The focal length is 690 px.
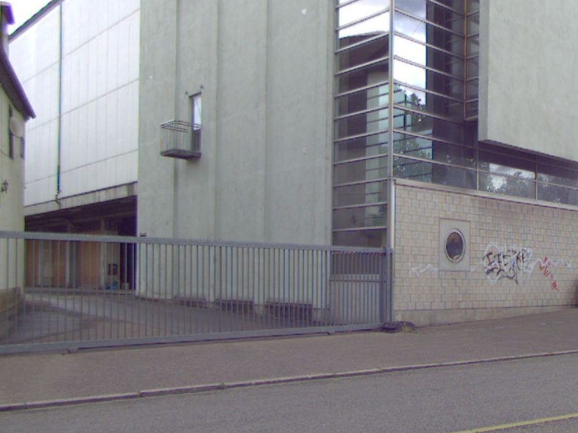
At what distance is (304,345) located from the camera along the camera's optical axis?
1285 centimetres

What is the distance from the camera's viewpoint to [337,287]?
1870 centimetres

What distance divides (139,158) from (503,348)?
19.6 metres

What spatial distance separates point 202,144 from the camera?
25037mm

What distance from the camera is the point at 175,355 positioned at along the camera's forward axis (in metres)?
11.6

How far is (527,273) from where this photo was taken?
68.6ft

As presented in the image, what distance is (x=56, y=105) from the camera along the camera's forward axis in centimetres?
4128

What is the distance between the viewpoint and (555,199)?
2202cm

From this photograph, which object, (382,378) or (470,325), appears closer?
(382,378)

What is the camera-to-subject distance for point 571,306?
20.3 metres

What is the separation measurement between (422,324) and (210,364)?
7626mm

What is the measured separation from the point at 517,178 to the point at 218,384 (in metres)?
14.9

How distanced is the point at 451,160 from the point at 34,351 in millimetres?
11716

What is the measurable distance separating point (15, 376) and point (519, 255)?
1538 cm

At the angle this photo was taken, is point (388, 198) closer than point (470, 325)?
No

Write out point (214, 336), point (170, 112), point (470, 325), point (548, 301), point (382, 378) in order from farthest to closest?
point (170, 112) → point (548, 301) → point (470, 325) → point (214, 336) → point (382, 378)

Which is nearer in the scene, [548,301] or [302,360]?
[302,360]

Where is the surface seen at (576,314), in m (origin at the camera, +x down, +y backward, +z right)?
(2.58, -17.91, 7.91)

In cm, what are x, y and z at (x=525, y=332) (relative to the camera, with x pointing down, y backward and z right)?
(248, -1475, 532)

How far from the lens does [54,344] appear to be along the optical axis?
12.8 metres

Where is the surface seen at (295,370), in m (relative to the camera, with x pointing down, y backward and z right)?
(2.20, -10.19, 0.11)

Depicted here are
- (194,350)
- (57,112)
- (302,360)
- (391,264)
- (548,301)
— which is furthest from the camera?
(57,112)

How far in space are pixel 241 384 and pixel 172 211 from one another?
17.8 metres
